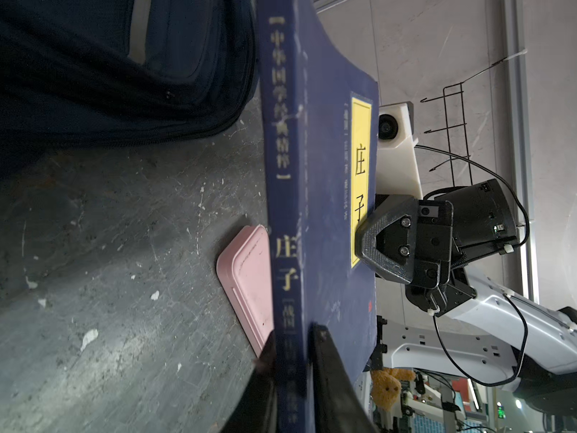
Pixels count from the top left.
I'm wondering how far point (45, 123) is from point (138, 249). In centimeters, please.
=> 10.2 cm
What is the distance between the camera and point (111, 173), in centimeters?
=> 20.0 cm
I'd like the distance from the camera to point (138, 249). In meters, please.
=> 0.215 m
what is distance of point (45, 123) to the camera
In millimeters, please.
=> 156 mm
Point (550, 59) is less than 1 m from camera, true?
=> yes
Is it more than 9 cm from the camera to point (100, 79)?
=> yes
